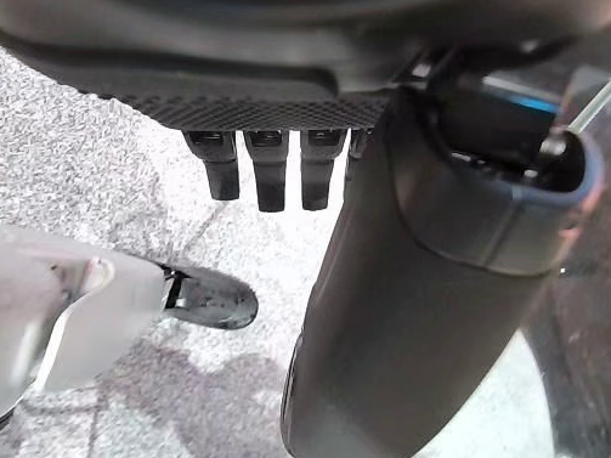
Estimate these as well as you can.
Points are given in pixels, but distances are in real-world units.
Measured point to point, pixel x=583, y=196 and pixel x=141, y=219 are 18.8 inches apart.
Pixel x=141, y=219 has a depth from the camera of 18.1 inches.
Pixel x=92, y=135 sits 17.9 inches from the camera.
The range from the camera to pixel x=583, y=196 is 1.9 inches.
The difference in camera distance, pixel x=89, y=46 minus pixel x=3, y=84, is -15.1 inches.
